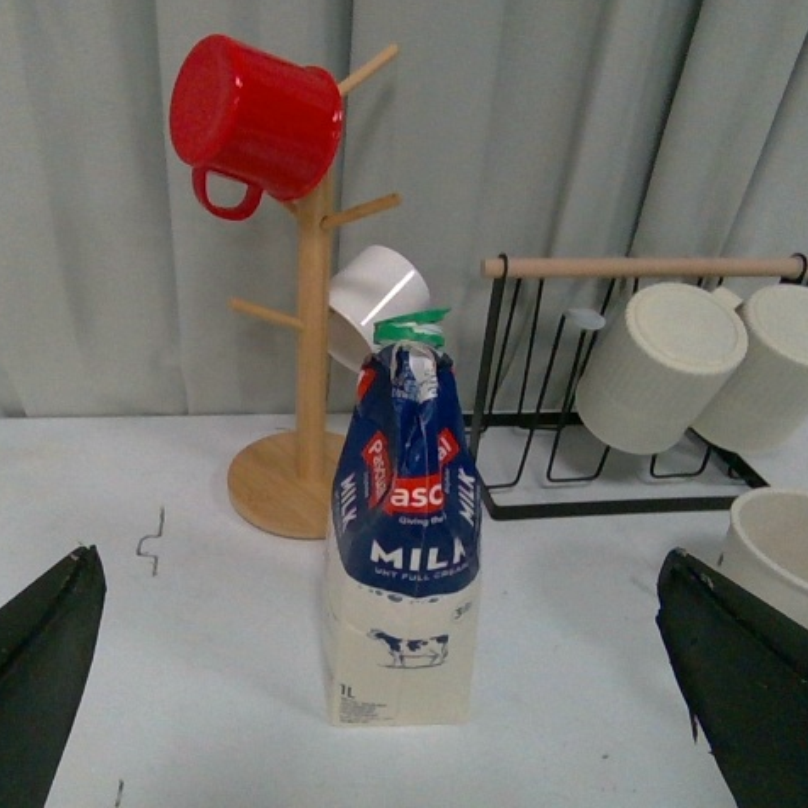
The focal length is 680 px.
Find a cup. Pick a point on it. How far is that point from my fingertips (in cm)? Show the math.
Where the fingertips would meet: at (367, 554), depth ≈ 10.2 cm
Cup: at (674, 345), depth ≈ 41.0 cm
Forward = object depth - fingertip depth = 41.0 - 10.2 = 30.8 cm
Right of the fingertips ≈ 21.5 cm
Down from the fingertips ≈ -6.2 cm
Straight-line distance = sqrt(forward^2 + right^2 + down^2) = sqrt(30.8^2 + 21.5^2 + (-6.2)^2) = 38.1 cm
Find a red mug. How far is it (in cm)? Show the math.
Position in the image: (257, 116)
Edge pixels: (170, 108), (330, 163)
Size in the image = sqrt((330 - 170)^2 + (163 - 108)^2) = 169 px
Physical size ≈ 9.1 cm
Depth = focal length * physical size / size in the image = 680 * 9.1 / 169 = 36.6 cm
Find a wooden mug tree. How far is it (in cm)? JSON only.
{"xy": [282, 476], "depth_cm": 51.9}
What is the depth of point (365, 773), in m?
0.335
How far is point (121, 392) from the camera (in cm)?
59.0
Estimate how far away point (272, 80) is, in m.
0.336
